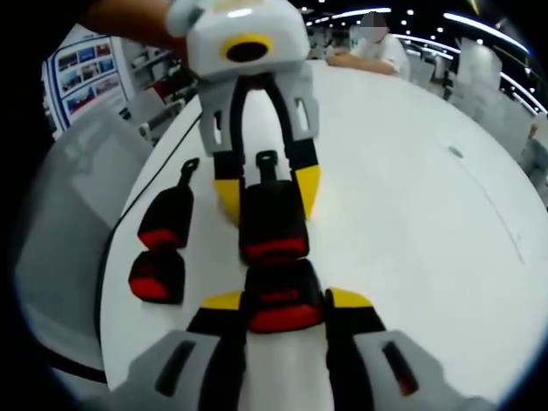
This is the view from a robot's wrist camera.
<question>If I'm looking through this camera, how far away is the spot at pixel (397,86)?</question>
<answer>It's about 56.4 cm away.</answer>
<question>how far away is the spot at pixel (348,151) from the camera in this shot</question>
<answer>Depth: 23.4 cm.</answer>
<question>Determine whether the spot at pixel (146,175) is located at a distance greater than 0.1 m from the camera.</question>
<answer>Yes</answer>
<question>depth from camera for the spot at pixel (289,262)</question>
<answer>It's about 12.8 cm away.</answer>
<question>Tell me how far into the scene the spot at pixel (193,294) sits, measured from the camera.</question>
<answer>13.4 cm.</answer>
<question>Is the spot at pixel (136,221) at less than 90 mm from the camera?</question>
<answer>No</answer>
